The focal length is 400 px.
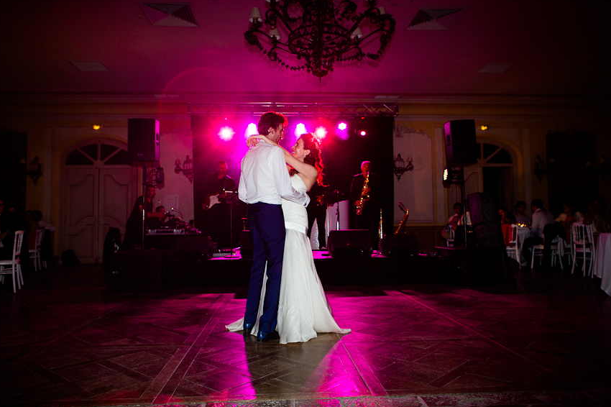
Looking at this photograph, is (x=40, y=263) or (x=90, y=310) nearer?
(x=90, y=310)

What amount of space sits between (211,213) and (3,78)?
4.58 metres

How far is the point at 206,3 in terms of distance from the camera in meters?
5.12

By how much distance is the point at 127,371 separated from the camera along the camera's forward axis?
7.11 ft

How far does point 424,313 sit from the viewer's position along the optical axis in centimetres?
360

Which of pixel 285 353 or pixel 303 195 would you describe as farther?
pixel 303 195

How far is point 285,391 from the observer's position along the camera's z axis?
1876mm

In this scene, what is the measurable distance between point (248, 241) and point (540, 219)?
5505 millimetres

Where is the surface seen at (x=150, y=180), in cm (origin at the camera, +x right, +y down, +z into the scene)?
(-310, -45, 803)

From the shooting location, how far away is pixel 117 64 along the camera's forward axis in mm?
6963

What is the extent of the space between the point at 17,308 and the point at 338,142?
21.7 ft

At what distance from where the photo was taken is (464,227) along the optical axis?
555 cm

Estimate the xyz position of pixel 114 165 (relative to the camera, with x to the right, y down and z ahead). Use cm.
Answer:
(-433, -86, 911)

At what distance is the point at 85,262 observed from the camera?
8.89 meters

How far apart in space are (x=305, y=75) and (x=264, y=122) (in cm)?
519

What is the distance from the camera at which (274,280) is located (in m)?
2.70

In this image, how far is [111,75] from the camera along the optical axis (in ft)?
24.6

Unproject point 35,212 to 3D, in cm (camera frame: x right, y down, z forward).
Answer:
(-542, 18, 806)

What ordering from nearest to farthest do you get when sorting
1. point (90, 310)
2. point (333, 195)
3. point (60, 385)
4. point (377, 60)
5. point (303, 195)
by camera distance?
point (60, 385), point (303, 195), point (90, 310), point (333, 195), point (377, 60)

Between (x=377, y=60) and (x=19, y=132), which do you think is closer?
(x=377, y=60)

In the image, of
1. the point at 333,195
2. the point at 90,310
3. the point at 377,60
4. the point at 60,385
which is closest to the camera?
the point at 60,385

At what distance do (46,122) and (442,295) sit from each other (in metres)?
8.87

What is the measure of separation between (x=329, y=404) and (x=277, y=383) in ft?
1.09
